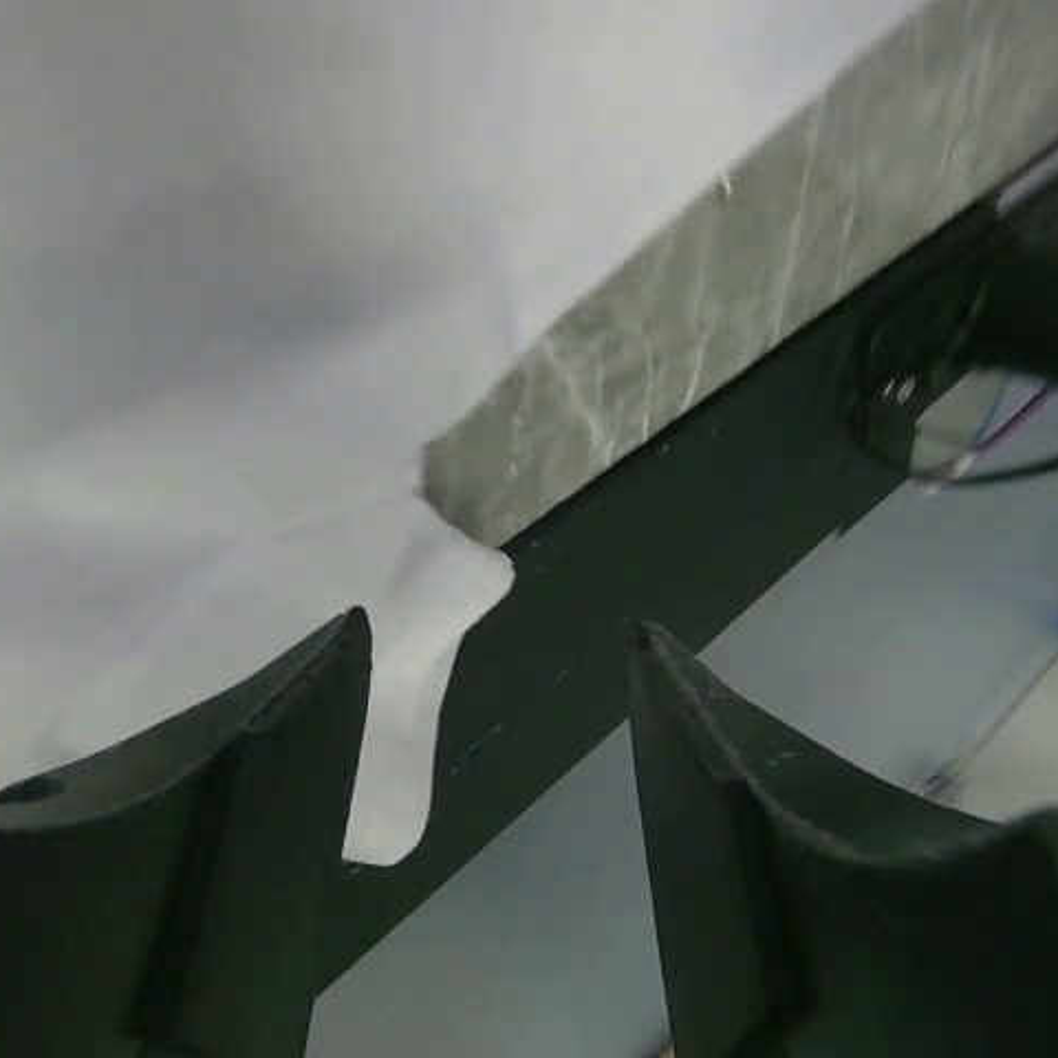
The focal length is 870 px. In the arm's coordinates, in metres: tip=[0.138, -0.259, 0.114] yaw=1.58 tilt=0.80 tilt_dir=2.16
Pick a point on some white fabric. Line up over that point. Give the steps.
White fabric: at (179, 263)
Going straight down, the gripper lands at: (247, 458)
Error right in the image ~ -0.010 m
Error up in the image ~ 0.050 m
Image right, in the arm's axes = (cos(yaw), sin(yaw)) = (cos(1.58), sin(1.58)) = (-0.009, 1.000)
Image up, in the arm's axes = (-sin(yaw), cos(yaw)) = (-1.000, -0.009)
Move = error right * image right + error up * image up = -0.010 * (-0.009, 1.000) + 0.050 * (-1.000, -0.009) = (-0.050, -0.010) m
Goal = tip + move = (0.138, -0.259) + (-0.050, -0.010) = (0.088, -0.269) m
Length of the move = sqrt((-0.050)**2 + (-0.010)**2) = 0.051 m
Lined up to begin with (within 0.02 m)? 0.051 >= 0.02, so no
